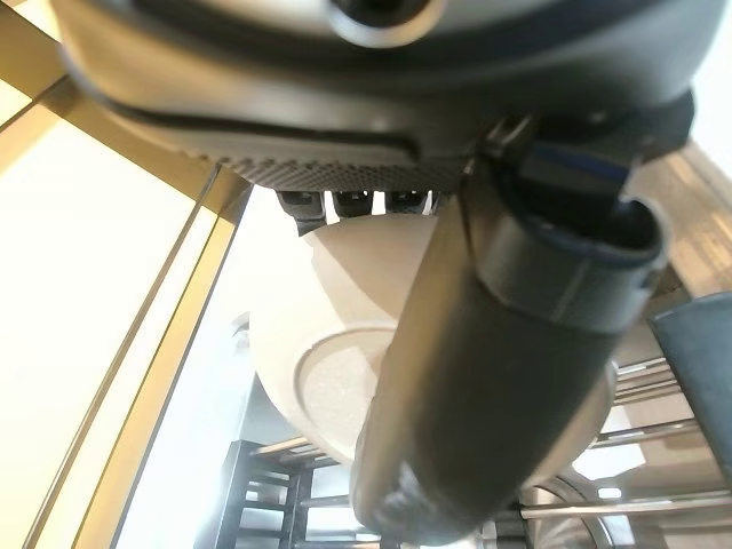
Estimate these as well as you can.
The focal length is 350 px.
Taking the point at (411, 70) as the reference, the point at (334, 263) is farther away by 5.5 cm.
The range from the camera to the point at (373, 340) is 9.0 cm.
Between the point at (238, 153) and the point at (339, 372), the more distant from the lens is the point at (339, 372).
